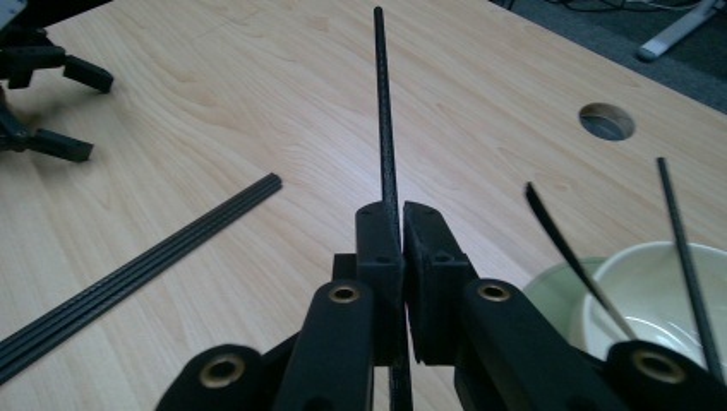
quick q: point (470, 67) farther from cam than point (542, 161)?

Yes.

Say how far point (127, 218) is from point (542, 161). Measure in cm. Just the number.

35

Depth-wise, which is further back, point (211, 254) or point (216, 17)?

point (216, 17)

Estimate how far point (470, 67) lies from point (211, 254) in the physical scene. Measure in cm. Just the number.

31

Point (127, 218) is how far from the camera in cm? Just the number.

30

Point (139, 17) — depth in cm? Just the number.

46

